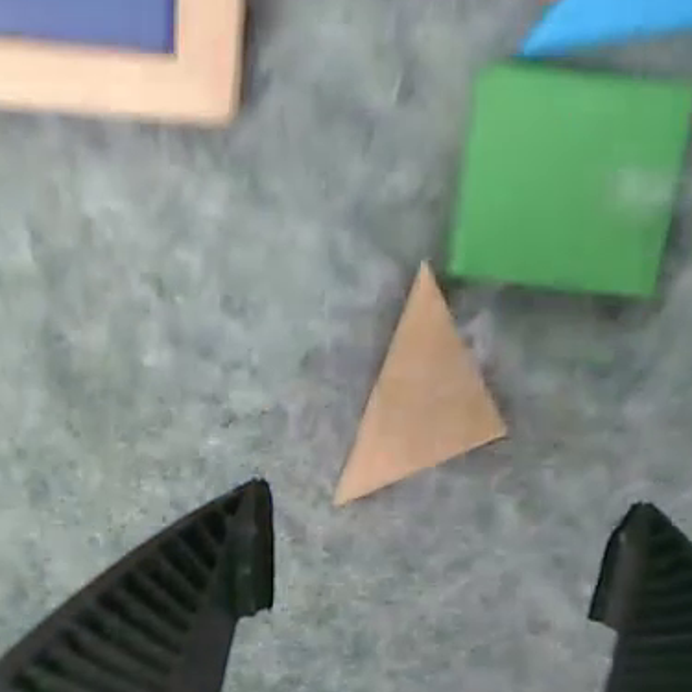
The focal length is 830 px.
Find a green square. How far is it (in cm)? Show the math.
Position in the image: (572, 155)
Edges: (559, 287), (587, 73)
Size in pixels = sqrt((587 - 559)**2 + (287 - 73)**2) = 216 px
Actual size ~ 3.5 cm
Depth = focal length * actual size / size in pixels = 830 * 3.5 / 216 = 13.4 cm
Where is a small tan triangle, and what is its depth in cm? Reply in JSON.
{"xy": [430, 414], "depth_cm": 15.4}
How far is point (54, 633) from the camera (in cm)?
9.2
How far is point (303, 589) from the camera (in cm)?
16.9
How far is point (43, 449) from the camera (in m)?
0.16
